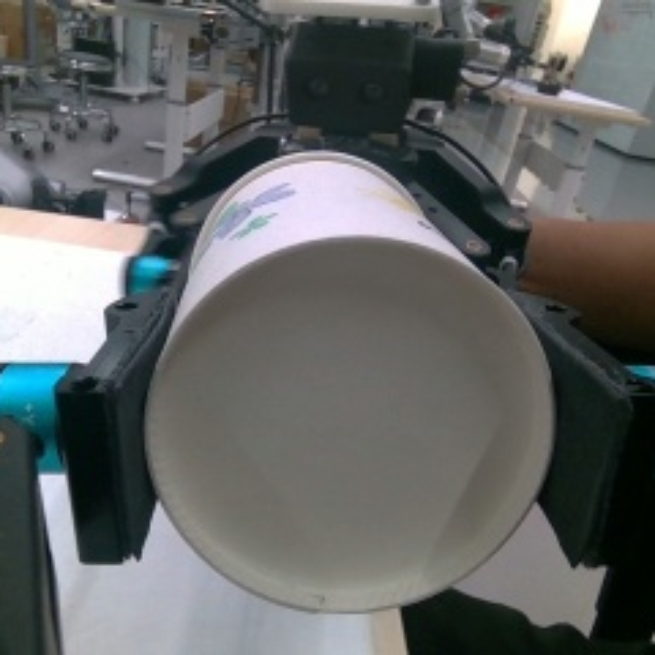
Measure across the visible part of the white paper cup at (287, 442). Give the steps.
True size: about 5.3 cm
Opposite edges: (188, 539), (470, 265)
Size in pixels = sqrt((470 - 188)^2 + (539 - 265)^2) = 393 px
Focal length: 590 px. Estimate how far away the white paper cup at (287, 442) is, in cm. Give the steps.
Depth = focal length * true size / size in pixels = 590 * 5.3 / 393 = 8.0 cm
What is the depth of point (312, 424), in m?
0.081
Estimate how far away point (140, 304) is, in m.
0.104
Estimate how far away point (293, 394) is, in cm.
8.0
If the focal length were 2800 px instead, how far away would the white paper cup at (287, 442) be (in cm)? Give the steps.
Depth = focal length * true size / size in pixels = 2800 * 5.3 / 393 = 37.8 cm
